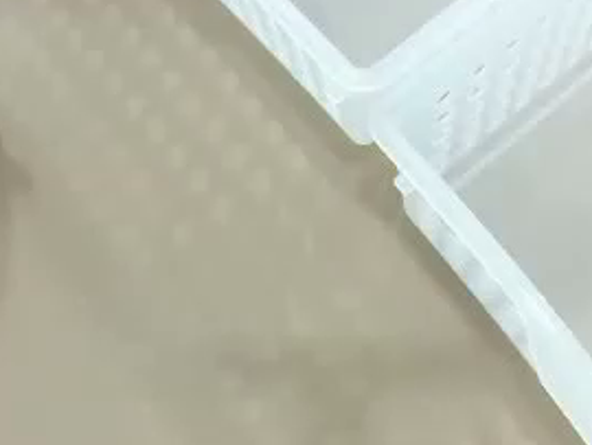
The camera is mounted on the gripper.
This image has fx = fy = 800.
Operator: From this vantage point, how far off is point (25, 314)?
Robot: 25.2 cm.
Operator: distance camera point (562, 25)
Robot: 22.1 cm.
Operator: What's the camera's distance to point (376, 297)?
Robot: 24.6 cm.
